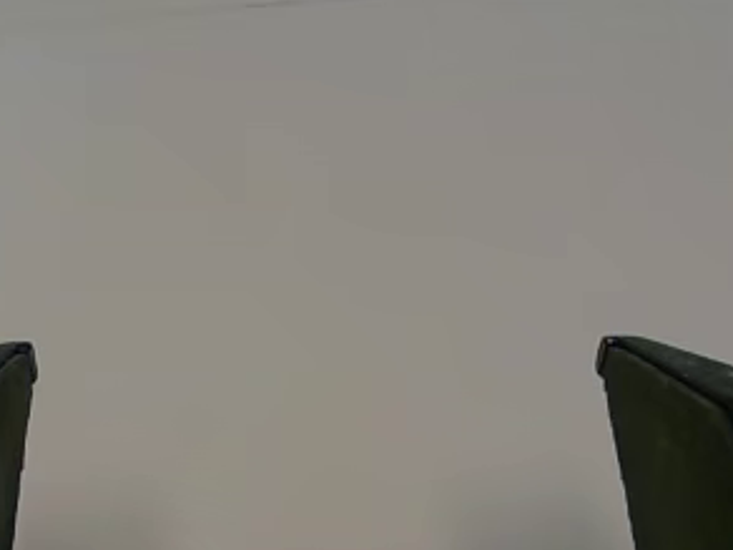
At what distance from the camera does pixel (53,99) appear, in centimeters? I'd say 27.0 cm.
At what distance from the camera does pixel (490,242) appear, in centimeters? I'd say 23.1 cm.
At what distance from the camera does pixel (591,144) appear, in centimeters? I'd say 25.9 cm.
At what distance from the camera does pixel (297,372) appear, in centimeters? I'd say 19.8 cm.
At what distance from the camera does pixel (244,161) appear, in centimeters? I'd say 25.1 cm.
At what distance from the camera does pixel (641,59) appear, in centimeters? I'd say 28.6 cm.
